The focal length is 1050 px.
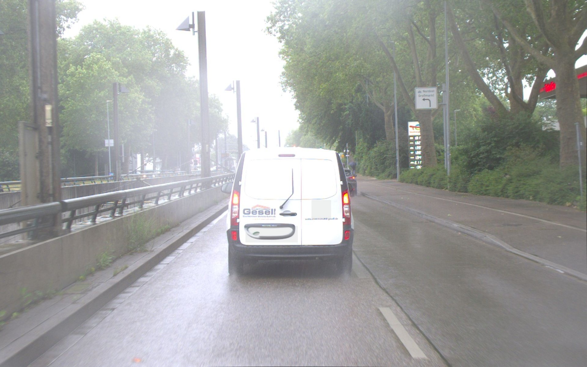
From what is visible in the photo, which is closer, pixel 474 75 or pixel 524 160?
pixel 524 160

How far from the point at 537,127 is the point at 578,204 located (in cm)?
1448

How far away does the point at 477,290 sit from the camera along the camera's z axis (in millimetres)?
13355

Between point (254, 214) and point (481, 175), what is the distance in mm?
33788

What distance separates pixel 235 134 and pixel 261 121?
373 mm

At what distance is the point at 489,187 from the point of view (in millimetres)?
42379

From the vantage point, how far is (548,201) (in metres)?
33.7

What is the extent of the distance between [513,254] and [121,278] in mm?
7795

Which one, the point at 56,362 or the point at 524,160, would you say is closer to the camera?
the point at 56,362

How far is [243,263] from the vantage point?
44.5 feet

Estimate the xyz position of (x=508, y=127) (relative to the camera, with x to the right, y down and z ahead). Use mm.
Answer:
(9616, -2307, 46351)

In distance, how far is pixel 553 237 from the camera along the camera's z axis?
20375 mm

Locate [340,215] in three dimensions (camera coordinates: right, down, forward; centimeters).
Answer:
(63, 47, 1366)

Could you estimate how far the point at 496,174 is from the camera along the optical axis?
139ft

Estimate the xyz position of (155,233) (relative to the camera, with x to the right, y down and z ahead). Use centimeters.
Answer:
(-221, 86, 1698)

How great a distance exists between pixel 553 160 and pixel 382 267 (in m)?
23.7

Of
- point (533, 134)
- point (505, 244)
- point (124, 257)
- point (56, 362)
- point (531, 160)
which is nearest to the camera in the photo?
point (56, 362)

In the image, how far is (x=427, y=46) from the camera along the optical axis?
7779 cm

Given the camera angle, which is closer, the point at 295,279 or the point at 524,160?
the point at 295,279

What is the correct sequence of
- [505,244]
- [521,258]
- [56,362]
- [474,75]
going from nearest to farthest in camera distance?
1. [56,362]
2. [521,258]
3. [505,244]
4. [474,75]

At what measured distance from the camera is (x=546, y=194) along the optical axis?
34158 mm

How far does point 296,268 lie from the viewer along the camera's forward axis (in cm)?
1364

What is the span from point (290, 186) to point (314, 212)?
0.46 m
